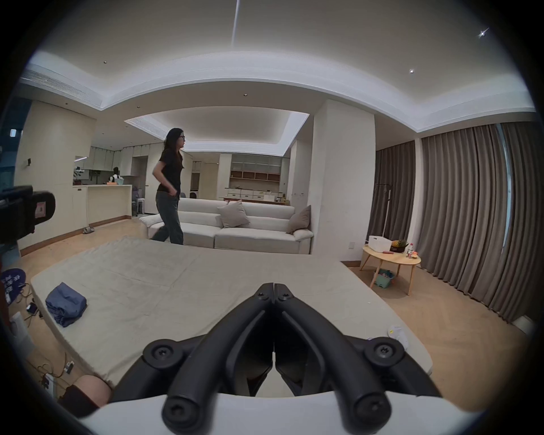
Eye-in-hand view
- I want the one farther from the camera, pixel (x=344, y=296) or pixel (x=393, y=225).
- Pixel (x=393, y=225)
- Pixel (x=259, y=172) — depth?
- 576 cm
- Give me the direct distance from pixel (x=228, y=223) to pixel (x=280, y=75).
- 231 cm
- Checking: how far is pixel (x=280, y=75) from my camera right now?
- 156 cm
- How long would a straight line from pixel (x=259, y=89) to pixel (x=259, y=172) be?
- 404 cm
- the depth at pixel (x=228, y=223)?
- 249 cm
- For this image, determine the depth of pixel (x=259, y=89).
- 172 cm
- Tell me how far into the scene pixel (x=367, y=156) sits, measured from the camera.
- 191 cm
